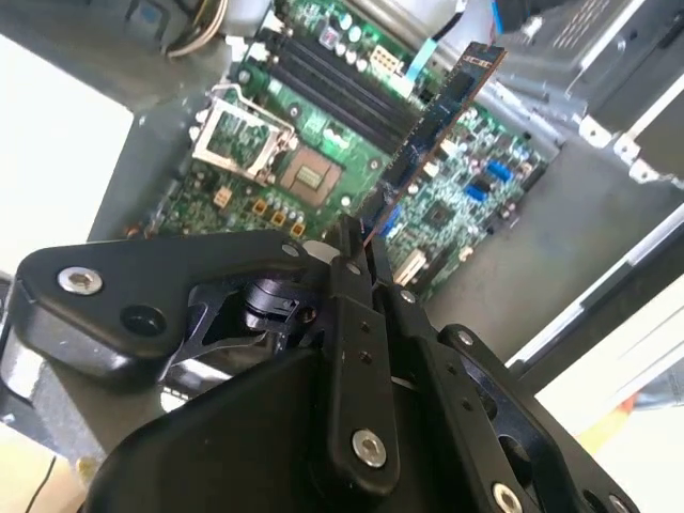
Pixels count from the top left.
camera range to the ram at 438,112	6 inches
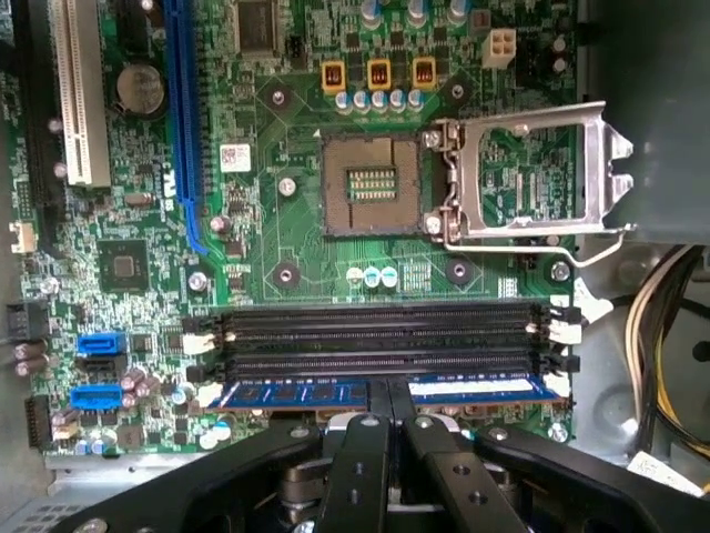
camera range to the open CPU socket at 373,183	7 inches
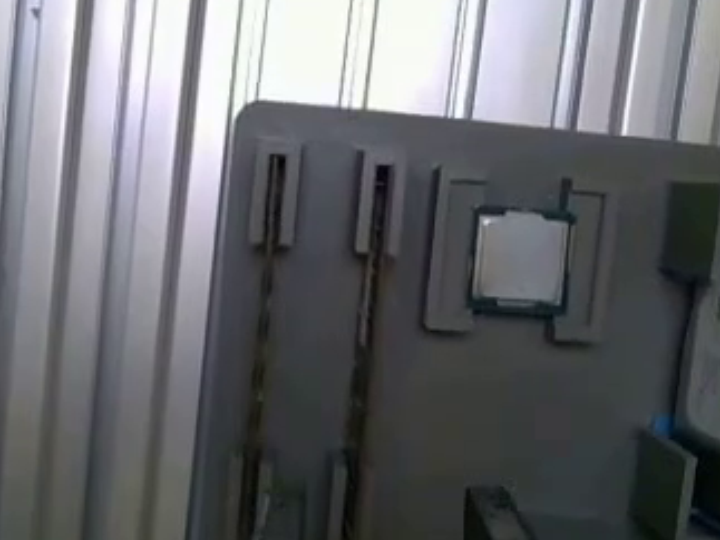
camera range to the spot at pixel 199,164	12 inches
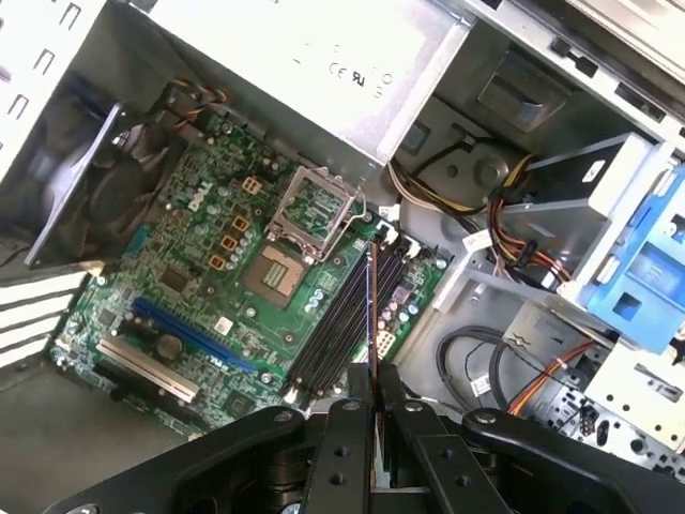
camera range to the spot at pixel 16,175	7 inches
